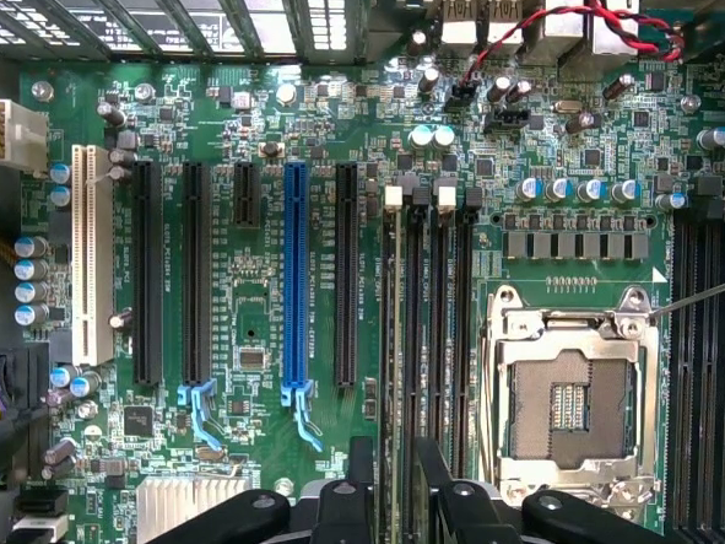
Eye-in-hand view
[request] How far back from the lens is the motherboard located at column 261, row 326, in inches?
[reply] 11.1 inches
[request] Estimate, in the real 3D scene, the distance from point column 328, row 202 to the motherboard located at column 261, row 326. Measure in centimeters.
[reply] 8.2 centimeters
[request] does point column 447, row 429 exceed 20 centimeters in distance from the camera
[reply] yes
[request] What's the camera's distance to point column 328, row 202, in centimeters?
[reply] 28.0 centimeters
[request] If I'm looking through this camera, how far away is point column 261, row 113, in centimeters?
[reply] 28.0 centimeters
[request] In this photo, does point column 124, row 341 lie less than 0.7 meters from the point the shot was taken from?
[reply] yes
